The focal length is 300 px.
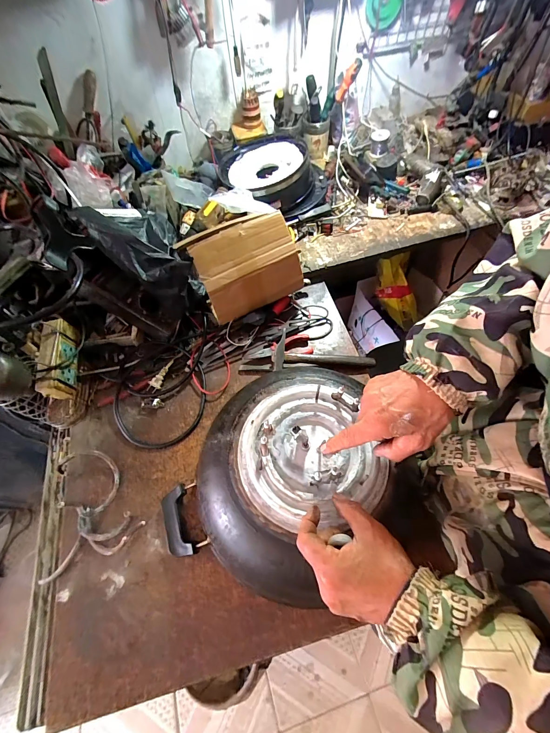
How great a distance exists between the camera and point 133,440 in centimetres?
55.0

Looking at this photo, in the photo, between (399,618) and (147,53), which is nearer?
(399,618)

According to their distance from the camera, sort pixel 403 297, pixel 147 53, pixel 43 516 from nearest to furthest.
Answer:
pixel 43 516 → pixel 147 53 → pixel 403 297

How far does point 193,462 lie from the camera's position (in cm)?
52.7

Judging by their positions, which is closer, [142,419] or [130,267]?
[130,267]

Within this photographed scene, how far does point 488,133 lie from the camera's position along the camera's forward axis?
91.3 cm

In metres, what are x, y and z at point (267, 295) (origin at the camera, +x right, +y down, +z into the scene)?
(-0.016, -0.149, 0.621)

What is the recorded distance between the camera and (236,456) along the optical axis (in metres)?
0.400

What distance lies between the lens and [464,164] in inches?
35.46

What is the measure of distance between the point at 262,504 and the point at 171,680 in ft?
0.860

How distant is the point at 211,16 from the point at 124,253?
2.125 ft

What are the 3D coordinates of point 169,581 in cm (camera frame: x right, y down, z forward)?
(-15.8, 32.2, 44.2)

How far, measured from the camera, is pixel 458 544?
0.350 meters

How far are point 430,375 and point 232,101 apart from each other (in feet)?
3.574

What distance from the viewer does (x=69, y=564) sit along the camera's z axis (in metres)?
0.455

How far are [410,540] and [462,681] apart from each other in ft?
0.860

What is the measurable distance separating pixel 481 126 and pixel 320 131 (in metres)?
0.509

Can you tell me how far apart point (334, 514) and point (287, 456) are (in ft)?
0.284

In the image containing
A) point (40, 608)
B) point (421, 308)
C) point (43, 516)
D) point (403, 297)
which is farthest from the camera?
point (421, 308)

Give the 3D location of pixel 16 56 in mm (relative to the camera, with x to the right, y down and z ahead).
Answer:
(-653, -782, 745)

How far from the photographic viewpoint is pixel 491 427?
0.334 meters

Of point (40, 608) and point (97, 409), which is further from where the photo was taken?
point (97, 409)

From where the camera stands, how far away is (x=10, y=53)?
29.17 inches
